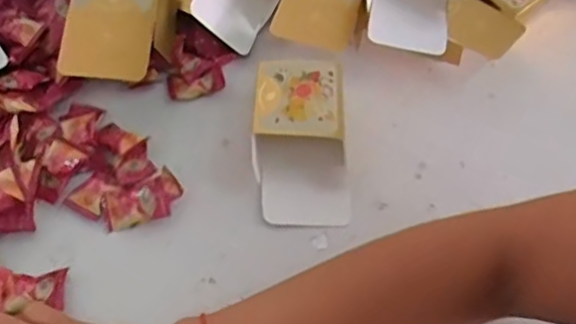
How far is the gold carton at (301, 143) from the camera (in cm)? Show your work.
Edge pixels: (293, 59), (304, 226)
True size ≈ 13.3 cm
Size in pixels = √((304 − 293)² + (226 − 59)²) = 167 px
Focal length ≈ 630 px
Depth = focal length × true size ÷ size in pixels = 630 × 13.3 ÷ 167 = 50.2 cm
